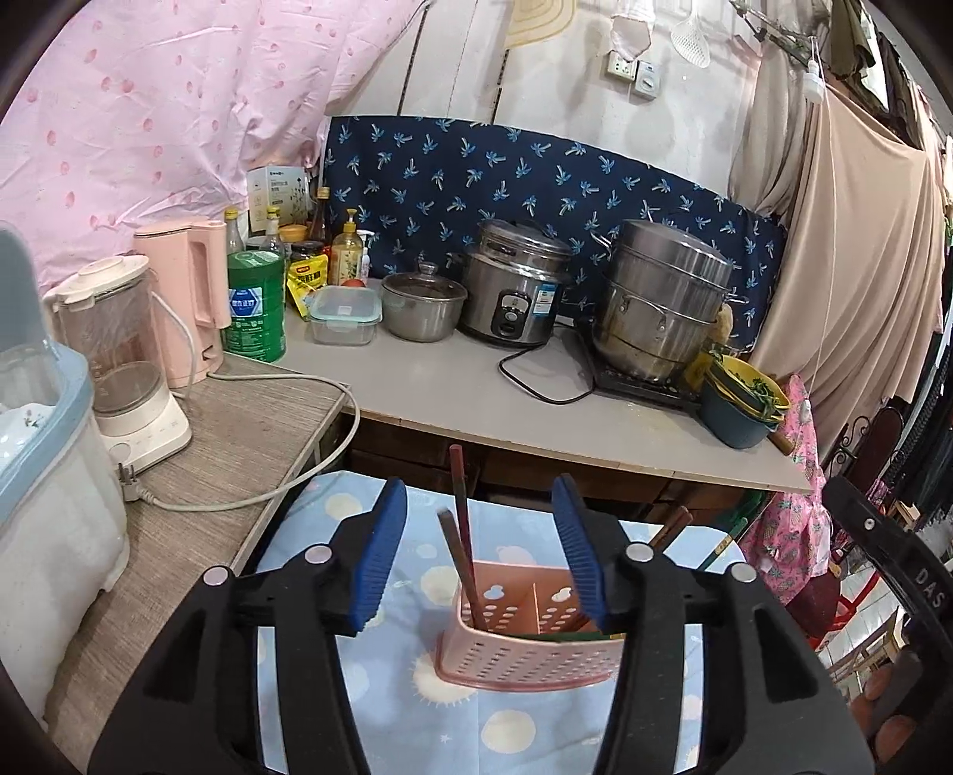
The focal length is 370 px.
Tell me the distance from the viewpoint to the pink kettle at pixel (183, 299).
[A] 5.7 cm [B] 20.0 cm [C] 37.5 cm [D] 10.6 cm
C
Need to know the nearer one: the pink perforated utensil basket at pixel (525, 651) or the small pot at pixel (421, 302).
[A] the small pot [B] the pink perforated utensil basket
B
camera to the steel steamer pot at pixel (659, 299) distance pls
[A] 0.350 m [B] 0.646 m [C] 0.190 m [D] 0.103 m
B
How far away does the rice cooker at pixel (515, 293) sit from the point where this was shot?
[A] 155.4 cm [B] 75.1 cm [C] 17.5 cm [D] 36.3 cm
B
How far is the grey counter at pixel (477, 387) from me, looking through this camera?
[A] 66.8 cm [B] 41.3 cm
A
